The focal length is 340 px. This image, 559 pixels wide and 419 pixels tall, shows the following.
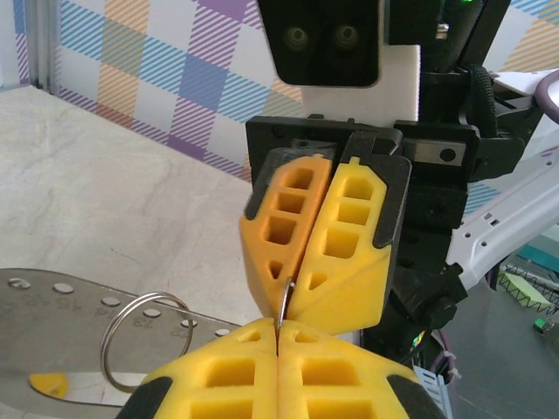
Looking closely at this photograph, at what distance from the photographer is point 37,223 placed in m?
0.415

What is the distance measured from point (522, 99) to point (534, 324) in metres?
0.548

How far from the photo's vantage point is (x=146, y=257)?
43.6cm

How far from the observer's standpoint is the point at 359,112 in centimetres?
14.6

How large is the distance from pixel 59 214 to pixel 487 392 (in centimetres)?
61.3

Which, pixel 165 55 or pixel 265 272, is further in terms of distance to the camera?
pixel 165 55

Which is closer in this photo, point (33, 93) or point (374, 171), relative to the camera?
point (374, 171)

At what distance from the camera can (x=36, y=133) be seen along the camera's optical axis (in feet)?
1.831

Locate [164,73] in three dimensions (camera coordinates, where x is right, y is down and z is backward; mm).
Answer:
(-222, -277, -690)

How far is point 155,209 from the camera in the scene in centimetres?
51.6

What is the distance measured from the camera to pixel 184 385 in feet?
0.203

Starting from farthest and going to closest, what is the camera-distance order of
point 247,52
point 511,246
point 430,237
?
point 247,52 → point 511,246 → point 430,237

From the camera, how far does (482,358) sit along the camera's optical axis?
50.5cm

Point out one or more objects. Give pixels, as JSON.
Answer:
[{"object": "thin wire ring", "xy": [284, 302]}]

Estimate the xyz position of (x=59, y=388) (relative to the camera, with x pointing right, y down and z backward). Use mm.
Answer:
(-179, 149, -283)

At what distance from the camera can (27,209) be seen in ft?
1.404

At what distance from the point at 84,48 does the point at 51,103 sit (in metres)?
0.143

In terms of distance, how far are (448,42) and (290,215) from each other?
0.453 feet
